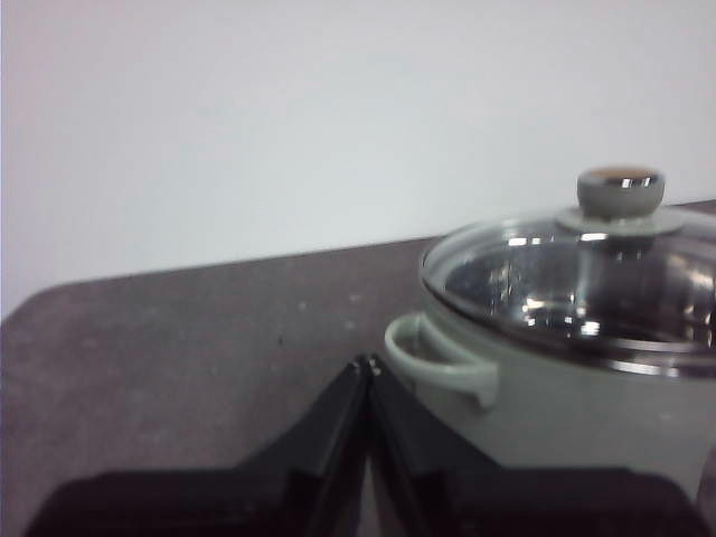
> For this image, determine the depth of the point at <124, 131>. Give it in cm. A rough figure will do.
71
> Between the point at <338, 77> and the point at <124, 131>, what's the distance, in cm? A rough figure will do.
31
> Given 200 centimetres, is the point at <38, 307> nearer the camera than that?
Yes
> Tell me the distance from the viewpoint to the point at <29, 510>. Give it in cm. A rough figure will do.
35
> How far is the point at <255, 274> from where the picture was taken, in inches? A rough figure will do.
29
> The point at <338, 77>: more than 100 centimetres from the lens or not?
No
